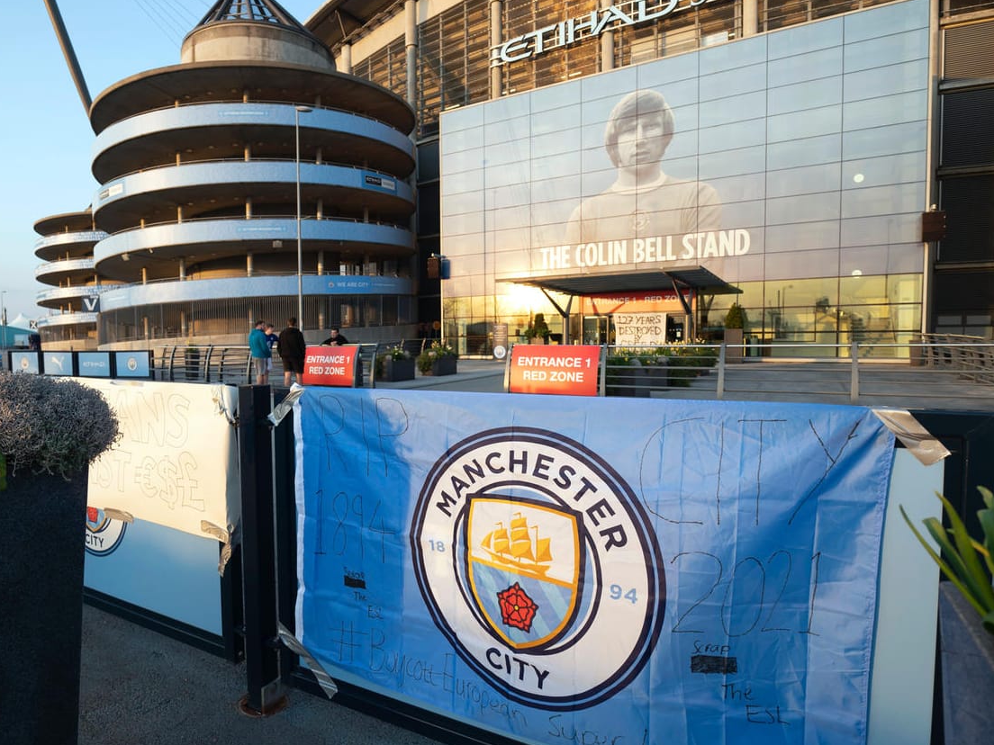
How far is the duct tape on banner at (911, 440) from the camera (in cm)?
214.1
